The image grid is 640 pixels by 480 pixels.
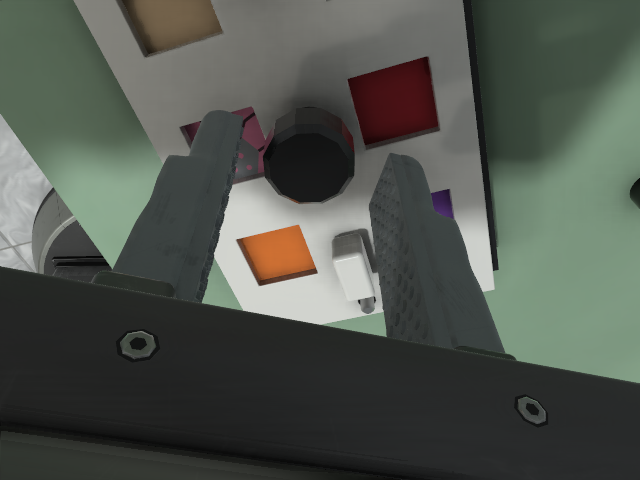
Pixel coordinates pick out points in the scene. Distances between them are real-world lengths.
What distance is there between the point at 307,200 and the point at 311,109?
27 mm

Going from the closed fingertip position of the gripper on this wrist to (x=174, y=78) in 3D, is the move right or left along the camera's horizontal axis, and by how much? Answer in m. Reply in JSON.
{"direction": "left", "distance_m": 0.043}

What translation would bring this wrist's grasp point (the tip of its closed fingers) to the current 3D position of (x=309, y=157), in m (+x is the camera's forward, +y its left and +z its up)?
(-0.004, 0.000, 0.001)

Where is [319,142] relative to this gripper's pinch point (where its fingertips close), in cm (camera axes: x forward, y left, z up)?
(-0.7, -0.3, 0.5)

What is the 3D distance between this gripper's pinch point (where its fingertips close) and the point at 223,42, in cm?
4.5

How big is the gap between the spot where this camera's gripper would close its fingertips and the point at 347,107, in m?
0.028

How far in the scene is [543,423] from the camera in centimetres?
6.5

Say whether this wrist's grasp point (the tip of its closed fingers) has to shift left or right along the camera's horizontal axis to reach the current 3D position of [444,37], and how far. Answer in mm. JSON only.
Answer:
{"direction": "right", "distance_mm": 40}

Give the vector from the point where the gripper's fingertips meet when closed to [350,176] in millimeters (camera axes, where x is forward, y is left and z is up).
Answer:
(1, -12, -4)

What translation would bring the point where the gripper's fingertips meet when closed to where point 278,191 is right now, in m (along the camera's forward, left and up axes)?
(0.004, 0.010, -0.008)

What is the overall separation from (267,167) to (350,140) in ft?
0.086

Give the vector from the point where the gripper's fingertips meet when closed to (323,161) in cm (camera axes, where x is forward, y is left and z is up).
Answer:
(-0.3, -0.4, 0.0)

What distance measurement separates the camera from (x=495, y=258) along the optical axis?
0.731 feet

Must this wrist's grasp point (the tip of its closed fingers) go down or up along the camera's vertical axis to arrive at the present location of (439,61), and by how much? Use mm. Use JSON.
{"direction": "up", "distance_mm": 32}

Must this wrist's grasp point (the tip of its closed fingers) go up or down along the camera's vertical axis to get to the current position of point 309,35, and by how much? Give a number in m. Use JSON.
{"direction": "up", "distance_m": 0.039}

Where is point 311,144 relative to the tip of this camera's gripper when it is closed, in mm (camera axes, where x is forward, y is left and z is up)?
(-6, -1, 4)

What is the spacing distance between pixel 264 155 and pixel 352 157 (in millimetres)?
26

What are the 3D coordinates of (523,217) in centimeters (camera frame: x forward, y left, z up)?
(22.9, -9.2, 1.0)

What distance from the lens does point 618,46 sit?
18.3cm

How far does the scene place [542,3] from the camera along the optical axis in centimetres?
17.4
